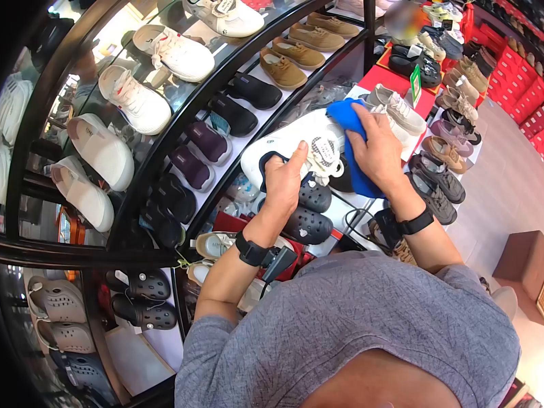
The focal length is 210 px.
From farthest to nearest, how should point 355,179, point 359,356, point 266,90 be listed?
point 266,90 → point 355,179 → point 359,356

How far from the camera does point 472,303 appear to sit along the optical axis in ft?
0.40

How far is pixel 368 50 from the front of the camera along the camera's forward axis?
0.71 metres

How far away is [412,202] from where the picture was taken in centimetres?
27.2

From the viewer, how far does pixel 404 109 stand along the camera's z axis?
20.91 inches

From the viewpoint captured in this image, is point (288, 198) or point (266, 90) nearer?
point (288, 198)

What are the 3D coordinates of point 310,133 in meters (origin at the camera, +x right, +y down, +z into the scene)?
(0.061, -0.116, 0.325)

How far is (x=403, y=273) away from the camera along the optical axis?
20.0 cm

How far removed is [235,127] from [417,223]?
1.783 feet

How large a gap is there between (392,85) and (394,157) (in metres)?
0.96

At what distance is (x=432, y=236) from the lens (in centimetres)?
26.4

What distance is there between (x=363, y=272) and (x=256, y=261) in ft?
0.55

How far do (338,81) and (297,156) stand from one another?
894 mm

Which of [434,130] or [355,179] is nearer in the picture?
[355,179]

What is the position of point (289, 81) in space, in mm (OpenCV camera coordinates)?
(46, -394, 590)

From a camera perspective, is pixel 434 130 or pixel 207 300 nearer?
pixel 207 300

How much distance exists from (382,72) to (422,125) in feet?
2.02

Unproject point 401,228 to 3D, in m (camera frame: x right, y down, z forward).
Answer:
(0.212, 0.039, 0.295)

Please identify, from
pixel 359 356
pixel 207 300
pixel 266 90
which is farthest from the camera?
pixel 266 90

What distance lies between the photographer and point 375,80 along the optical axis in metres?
0.92

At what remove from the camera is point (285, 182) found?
0.30 meters

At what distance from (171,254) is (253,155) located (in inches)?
19.98

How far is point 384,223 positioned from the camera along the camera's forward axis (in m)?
0.33
